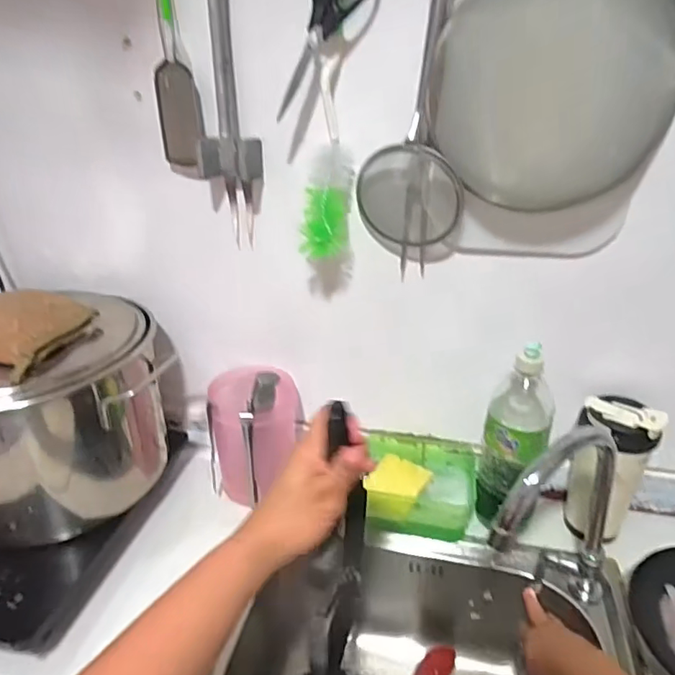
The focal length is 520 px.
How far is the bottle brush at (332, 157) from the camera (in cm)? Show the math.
Opposite edges: (341, 33), (322, 259)
Actual size across the line of sight: about 25.0 cm
Size in pixels = sqrt((341 - 322)^2 + (259 - 33)^2) = 227 px
Depth = focal length * actual size / size in pixels = 520 * 25.0 / 227 = 57.3 cm
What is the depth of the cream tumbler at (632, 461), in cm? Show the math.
Opposite edges: (631, 399), (575, 536)
Actual size across the line of sight: about 19.0 cm
Size in pixels = sqrt((631 - 575)^2 + (536 - 399)^2) = 148 px
Depth = focal length * actual size / size in pixels = 520 * 19.0 / 148 = 66.8 cm
